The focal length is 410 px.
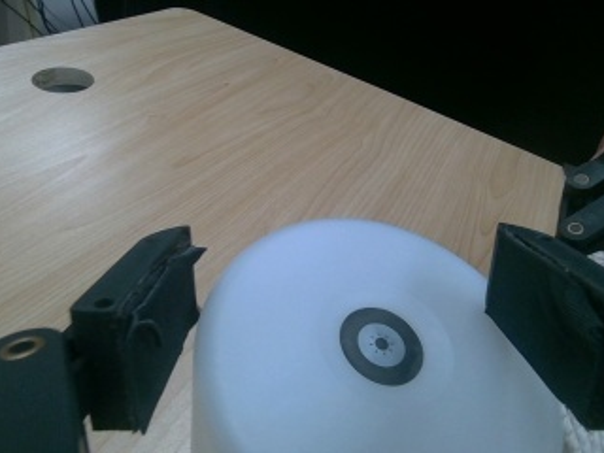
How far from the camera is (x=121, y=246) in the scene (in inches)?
9.66

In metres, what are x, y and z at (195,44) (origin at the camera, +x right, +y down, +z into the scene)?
(-0.124, -0.212, 0.473)

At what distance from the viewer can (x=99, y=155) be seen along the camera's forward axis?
11.81 inches

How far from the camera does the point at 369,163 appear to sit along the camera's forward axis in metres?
0.365

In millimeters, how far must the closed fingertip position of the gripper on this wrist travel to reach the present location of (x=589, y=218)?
96

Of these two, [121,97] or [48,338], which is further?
[121,97]

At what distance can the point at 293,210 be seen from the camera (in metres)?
0.300

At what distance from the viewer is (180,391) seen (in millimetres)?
192

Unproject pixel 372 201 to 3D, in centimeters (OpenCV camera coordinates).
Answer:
(5.6, -2.0, 32.6)

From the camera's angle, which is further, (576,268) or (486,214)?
(486,214)

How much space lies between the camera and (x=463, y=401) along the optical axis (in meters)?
0.077

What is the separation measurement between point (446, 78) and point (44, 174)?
50.8 centimetres

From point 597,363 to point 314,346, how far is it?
0.046 meters

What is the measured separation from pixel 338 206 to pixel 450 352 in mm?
232

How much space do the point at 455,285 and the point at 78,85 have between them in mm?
382

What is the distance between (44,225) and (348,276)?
0.741ft

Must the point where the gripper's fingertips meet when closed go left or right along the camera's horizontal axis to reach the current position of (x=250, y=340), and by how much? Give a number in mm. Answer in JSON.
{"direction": "left", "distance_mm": 18}

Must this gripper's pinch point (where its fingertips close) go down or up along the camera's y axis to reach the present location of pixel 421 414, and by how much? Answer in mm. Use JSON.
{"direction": "down", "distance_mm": 27}

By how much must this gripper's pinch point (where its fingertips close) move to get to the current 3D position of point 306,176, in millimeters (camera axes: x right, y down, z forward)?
(-5, -48, 220)

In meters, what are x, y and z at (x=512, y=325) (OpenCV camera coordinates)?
(0.042, 0.020, 0.083)

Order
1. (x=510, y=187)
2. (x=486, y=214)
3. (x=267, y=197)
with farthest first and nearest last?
(x=510, y=187) → (x=486, y=214) → (x=267, y=197)

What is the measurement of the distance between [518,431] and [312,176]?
0.273 m

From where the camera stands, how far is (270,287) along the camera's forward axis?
0.280 ft

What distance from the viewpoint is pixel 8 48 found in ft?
1.267

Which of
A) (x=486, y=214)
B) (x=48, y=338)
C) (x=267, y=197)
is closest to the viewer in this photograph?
(x=48, y=338)

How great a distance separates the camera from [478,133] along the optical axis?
0.453 meters
